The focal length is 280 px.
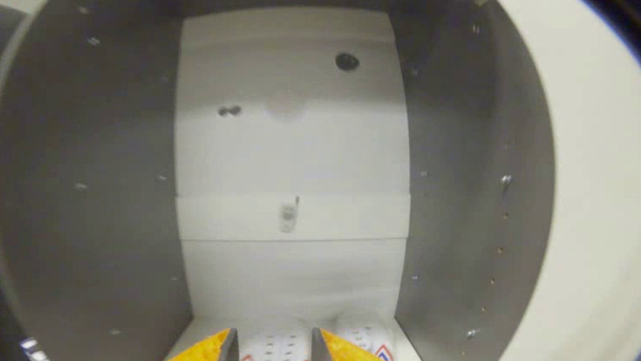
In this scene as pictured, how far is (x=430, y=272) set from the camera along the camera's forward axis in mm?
303

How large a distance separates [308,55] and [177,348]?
20.61 inches

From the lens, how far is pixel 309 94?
39.4cm

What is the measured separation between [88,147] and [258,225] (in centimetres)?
25.4

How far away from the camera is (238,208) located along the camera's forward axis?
375 mm

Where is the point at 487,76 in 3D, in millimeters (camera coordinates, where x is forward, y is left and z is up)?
(189, -143, 107)

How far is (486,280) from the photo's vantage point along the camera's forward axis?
0.190 meters

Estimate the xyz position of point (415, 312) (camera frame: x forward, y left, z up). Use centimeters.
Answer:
(32.2, -13.5, -19.5)

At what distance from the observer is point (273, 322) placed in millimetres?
349

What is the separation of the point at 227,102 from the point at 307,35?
185mm

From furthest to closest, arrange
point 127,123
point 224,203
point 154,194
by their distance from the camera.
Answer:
point 224,203, point 154,194, point 127,123

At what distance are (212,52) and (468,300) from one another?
503mm

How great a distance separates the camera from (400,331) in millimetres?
339

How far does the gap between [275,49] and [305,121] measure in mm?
149

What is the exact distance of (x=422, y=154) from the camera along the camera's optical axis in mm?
345

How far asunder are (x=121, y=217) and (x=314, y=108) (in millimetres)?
297

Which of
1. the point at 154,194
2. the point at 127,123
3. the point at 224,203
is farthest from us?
the point at 224,203

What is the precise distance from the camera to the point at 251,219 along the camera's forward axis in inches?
14.84

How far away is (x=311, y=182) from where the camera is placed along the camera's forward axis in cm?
38.6

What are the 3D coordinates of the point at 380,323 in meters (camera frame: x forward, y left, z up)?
(0.356, -0.096, -0.236)

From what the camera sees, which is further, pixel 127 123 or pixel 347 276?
pixel 347 276

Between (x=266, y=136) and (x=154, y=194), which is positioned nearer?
(x=154, y=194)

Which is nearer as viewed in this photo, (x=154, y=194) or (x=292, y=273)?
(x=154, y=194)
